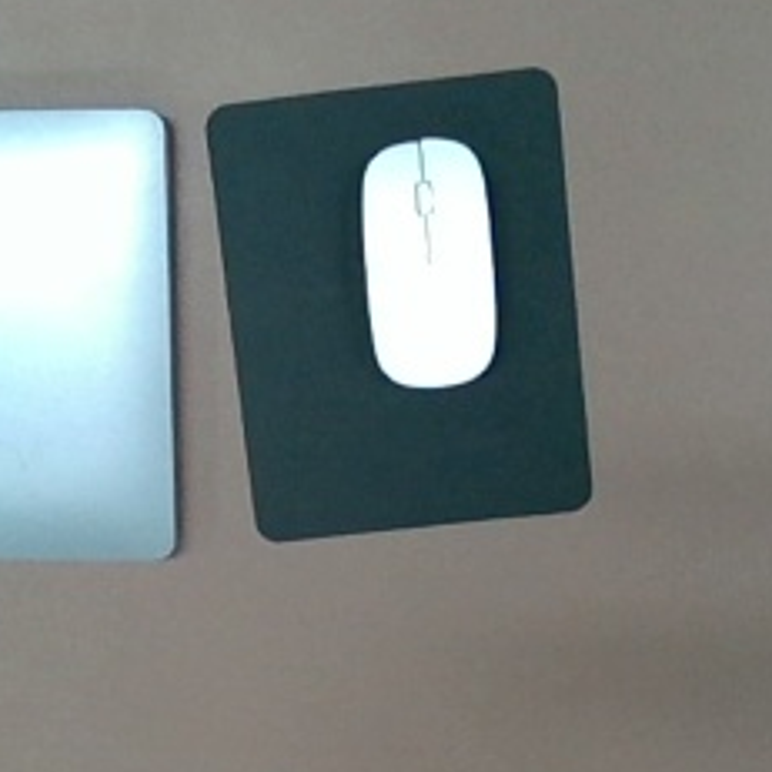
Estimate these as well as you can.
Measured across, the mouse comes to 6.0cm.
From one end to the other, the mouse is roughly 11.2cm.
